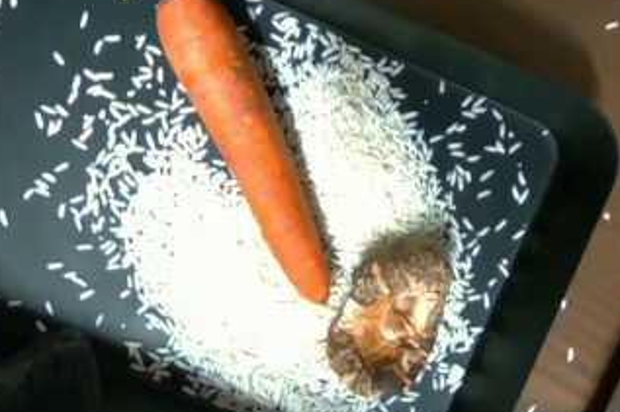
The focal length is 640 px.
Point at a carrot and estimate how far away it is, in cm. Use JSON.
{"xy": [204, 47], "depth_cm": 23.9}
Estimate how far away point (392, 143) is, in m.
0.27
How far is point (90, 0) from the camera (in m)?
0.26
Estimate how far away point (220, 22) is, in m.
0.24
